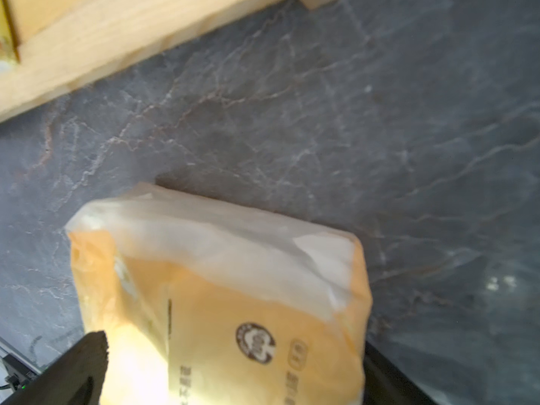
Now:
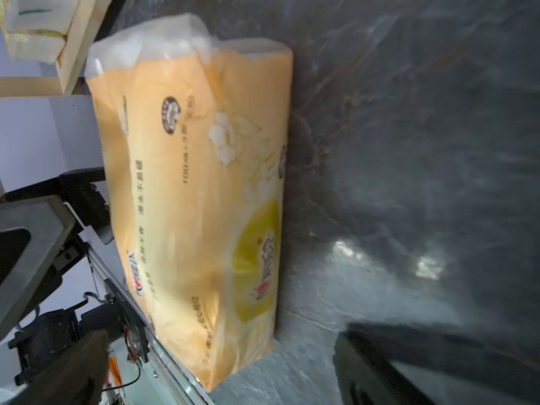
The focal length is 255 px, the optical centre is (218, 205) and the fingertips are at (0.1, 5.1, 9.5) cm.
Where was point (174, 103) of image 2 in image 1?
[263, 331]
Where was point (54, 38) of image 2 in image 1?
out of view
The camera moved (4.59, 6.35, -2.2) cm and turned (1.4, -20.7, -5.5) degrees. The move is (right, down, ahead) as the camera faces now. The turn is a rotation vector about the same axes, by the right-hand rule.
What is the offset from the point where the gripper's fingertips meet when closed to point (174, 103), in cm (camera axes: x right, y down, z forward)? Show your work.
Match in image 1: (263, 331)
Lens distortion: small
Without the rotation = (263, 331) rotated by (-1.4, 20.7, 5.5) degrees = (355, 366)
Disparity in y = 366 - 103 = 263 px
Pixels from centre = 366 - 205 = 161 px
Depth = (focal length × move down - pixels from centre × move ahead) / disparity = (255 × 6.35 - 161 × (-2.2)) / 263 = (1619.25 - (-354.2)) / 263 = 1973.45 / 263 = 7.5 cm
Right of the camera ≈ -1.3 cm
Down from the camera ≈ -2.8 cm
Offset = (right, down, depth) - fingertips = (-1.3, -2.8, 7.5) - (0.1, 5.1, 9.5) = (-1.4, -7.9, -2.0) cm
If I closed now, would that point be between the fingertips? no
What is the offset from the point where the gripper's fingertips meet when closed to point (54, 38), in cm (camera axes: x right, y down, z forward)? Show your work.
Match in image 1: out of view, so can't triangulate
Estimated depth ≈ 22.3 cm
Right of the camera ≈ -14.4 cm
Down from the camera ≈ -13.6 cm
Offset = (right, down, depth) - fingertips = (-14.4, -13.6, 22.3) - (0.1, 5.1, 9.5) = (-14.5, -18.7, 12.8) cm
If I closed now, would that point be between the fingertips? no
